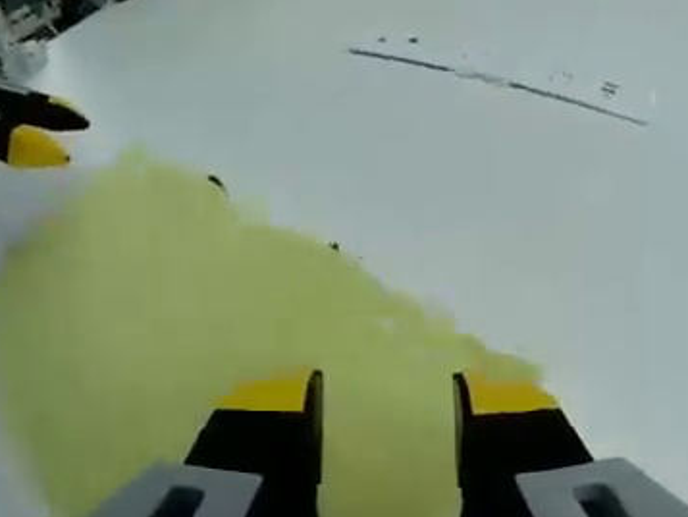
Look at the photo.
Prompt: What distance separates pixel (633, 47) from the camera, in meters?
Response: 0.294 m.

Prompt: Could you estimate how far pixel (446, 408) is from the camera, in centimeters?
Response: 15.4 cm.

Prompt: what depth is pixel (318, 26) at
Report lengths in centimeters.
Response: 45.0 cm.

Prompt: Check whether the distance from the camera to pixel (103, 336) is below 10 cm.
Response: No.

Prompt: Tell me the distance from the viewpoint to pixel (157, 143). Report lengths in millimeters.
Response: 347 mm.

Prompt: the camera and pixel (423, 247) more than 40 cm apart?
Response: No.

